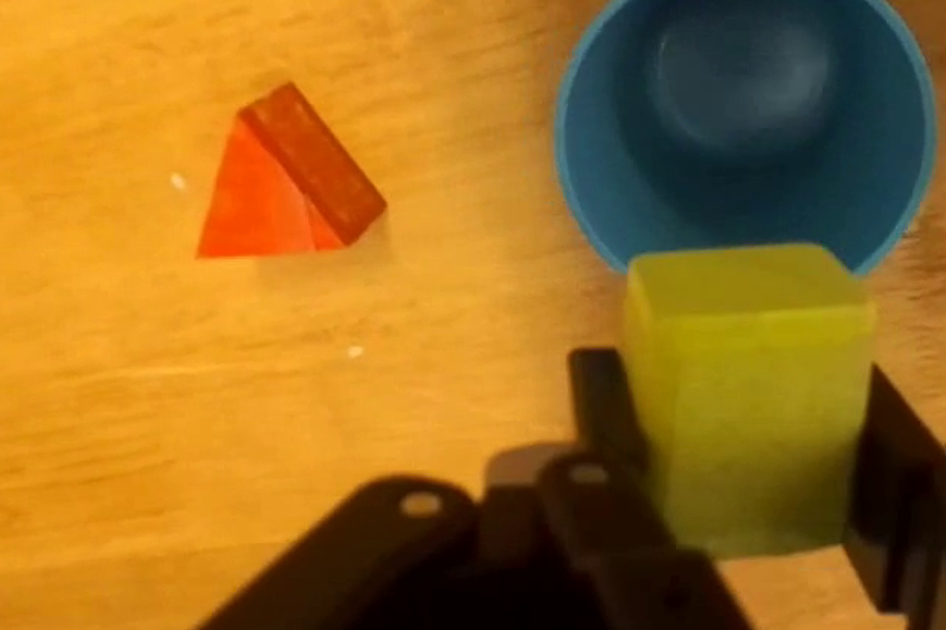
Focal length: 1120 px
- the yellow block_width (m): 0.029
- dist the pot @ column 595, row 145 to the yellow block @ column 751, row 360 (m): 0.120
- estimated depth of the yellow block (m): 0.136
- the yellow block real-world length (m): 0.041
